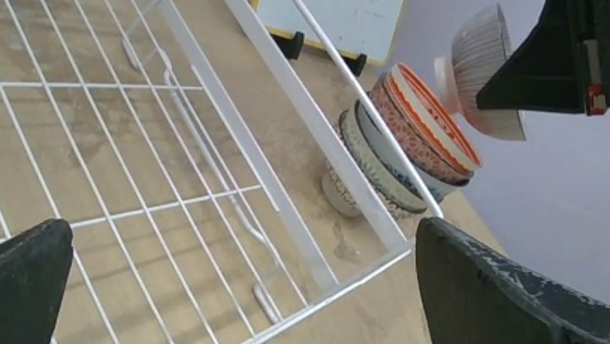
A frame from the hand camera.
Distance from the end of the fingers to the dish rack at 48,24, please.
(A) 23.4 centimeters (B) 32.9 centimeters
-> (B)
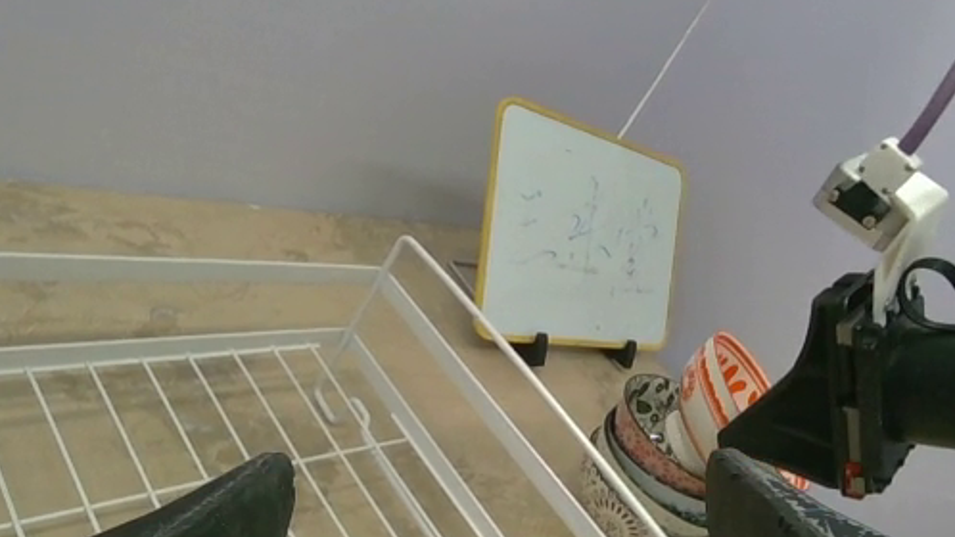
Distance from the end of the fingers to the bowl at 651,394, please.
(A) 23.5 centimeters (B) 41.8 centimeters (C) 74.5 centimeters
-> (B)
